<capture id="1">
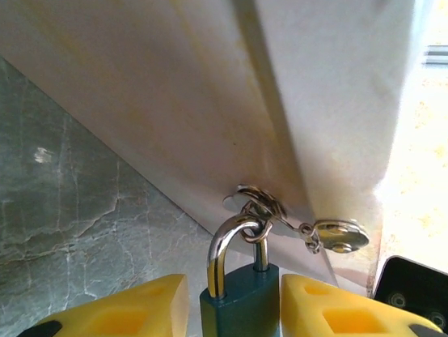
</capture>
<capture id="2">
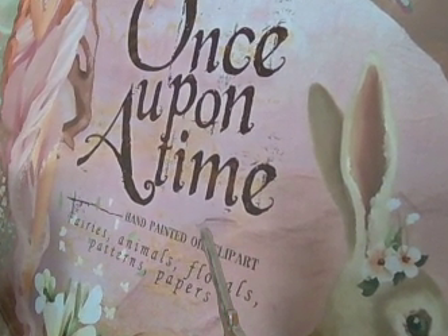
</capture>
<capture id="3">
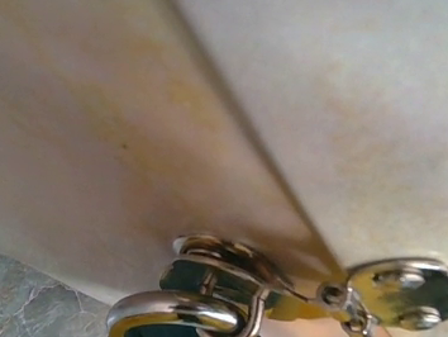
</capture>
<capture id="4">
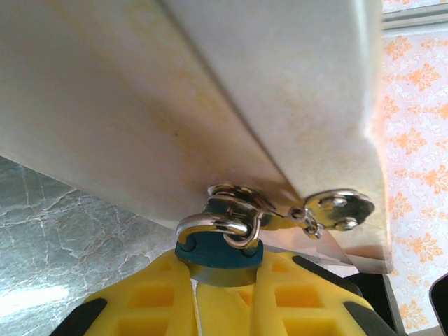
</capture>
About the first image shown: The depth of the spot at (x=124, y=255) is 12.2 centimeters.
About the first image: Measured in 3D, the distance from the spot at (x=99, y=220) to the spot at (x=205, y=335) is 5.3 centimeters.
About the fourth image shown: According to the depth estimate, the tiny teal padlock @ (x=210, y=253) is 7.9 centimeters from the camera.
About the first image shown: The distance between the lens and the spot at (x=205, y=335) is 8.2 centimeters.
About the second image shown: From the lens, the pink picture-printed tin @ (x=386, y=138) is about 9.1 centimeters away.
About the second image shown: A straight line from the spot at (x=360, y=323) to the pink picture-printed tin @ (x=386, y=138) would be 3.2 centimeters long.
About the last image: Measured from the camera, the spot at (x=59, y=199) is 13.1 centimeters away.
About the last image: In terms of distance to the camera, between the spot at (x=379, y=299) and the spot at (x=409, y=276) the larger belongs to the spot at (x=409, y=276).
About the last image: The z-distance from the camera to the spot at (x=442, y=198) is 55.1 centimeters.
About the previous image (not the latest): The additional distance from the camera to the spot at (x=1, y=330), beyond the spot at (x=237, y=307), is 7.7 centimeters.
